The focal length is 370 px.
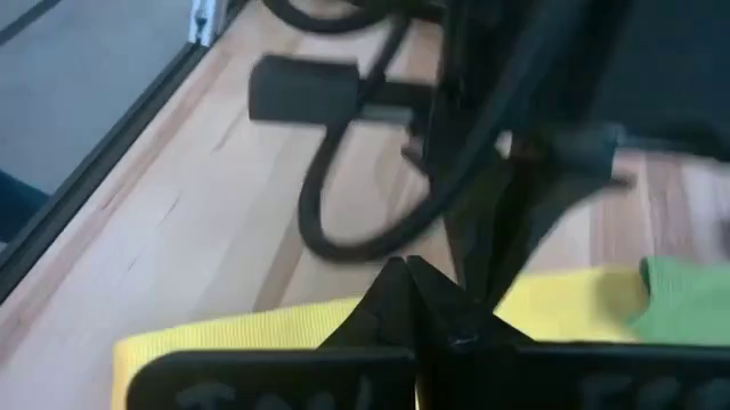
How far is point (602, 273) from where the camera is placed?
0.236 metres

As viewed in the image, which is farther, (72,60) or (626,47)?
(72,60)

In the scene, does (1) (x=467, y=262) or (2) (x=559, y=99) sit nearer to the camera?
(2) (x=559, y=99)

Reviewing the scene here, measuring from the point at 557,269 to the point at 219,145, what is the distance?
241mm

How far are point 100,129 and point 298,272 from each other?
6.93 inches

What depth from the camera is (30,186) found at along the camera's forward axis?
0.228 m

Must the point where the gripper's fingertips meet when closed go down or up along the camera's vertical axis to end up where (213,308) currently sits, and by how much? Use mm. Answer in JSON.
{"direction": "down", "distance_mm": 38}

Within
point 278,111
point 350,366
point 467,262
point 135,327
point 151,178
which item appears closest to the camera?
point 350,366

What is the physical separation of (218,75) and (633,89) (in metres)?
0.287

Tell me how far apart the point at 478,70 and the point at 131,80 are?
278 millimetres

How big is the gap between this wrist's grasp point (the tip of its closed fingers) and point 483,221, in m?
0.043

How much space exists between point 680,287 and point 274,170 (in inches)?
10.37

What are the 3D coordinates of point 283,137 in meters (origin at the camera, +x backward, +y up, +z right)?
(-0.268, 0.050, -0.059)

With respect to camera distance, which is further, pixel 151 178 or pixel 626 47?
pixel 151 178

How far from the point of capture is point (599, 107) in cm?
8.3

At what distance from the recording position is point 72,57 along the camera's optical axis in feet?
0.944

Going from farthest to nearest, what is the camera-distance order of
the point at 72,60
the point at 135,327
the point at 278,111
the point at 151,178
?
the point at 72,60, the point at 151,178, the point at 135,327, the point at 278,111

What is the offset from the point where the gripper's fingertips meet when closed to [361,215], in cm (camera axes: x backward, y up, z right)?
(-13.3, 1.3, -1.3)

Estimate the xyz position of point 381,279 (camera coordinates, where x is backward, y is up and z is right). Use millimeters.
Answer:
(-87, -17, 4)

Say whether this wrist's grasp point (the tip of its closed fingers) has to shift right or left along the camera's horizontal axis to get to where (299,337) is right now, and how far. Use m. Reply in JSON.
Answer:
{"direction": "left", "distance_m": 0.046}

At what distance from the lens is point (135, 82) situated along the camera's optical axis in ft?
0.921

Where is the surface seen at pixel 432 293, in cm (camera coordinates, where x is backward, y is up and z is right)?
(-8.0, -1.9, 1.5)

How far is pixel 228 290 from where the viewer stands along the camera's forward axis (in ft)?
0.687

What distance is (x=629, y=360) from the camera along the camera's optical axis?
34mm

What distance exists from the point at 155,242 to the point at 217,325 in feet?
0.214

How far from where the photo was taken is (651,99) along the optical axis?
78 millimetres

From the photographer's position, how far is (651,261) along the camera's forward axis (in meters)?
0.233
